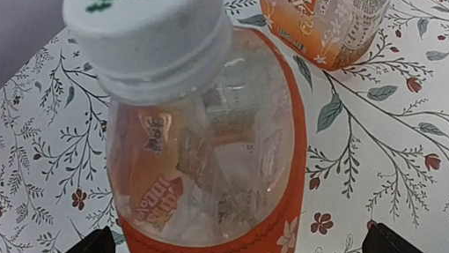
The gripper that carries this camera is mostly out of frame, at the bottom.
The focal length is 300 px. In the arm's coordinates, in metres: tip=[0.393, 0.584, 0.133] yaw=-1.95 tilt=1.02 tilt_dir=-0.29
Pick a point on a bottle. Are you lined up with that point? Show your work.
Bottle: pixel (207, 137)
Spot straight below the gripper: (238, 247)
Error right in the image ~ 0.000 m
Error up in the image ~ 0.022 m
Image right, in the arm's axes = (cos(yaw), sin(yaw)) = (cos(-1.95), sin(-1.95)) = (-0.370, -0.929)
Image up, in the arm's axes = (-sin(yaw), cos(yaw)) = (0.929, -0.370)
Move = error right * image right + error up * image up = 0.000 * (-0.370, -0.929) + 0.022 * (0.929, -0.370) = (0.020, -0.008) m
Target = tip + move = (0.393, 0.584) + (0.020, -0.008) = (0.413, 0.576) m
Distance to move = sqrt(0.020**2 + (-0.008)**2) = 0.022 m
Lined up (within 0.02 m)? 0.022 >= 0.02, so no
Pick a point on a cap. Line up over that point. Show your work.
Cap: pixel (143, 11)
Spot straight below the gripper: (238, 247)
Error right in the image ~ -0.001 m
Error up in the image ~ 0.025 m
Image right, in the arm's axes = (cos(yaw), sin(yaw)) = (cos(-1.95), sin(-1.95)) = (-0.370, -0.929)
Image up, in the arm's axes = (-sin(yaw), cos(yaw)) = (0.929, -0.370)
Move = error right * image right + error up * image up = -0.001 * (-0.370, -0.929) + 0.025 * (0.929, -0.370) = (0.024, -0.008) m
Target = tip + move = (0.393, 0.584) + (0.024, -0.008) = (0.417, 0.576) m
Distance to move = sqrt(0.024**2 + (-0.008)**2) = 0.025 m
Lined up before moving (within 0.02 m)? 0.025 >= 0.02, so no
